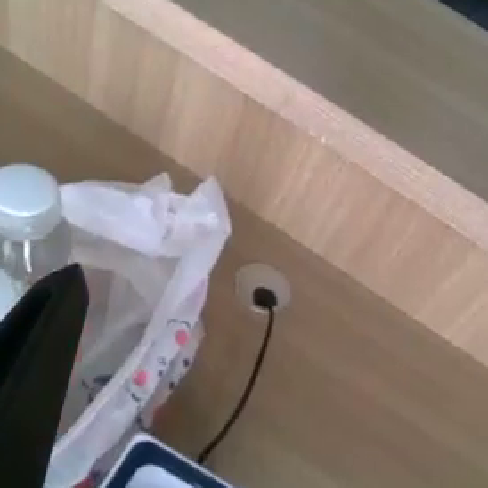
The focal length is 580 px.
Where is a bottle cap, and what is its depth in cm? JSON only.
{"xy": [24, 195], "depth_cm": 29.7}
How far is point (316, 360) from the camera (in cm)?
54.2
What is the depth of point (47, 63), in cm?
59.4
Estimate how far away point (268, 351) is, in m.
0.53
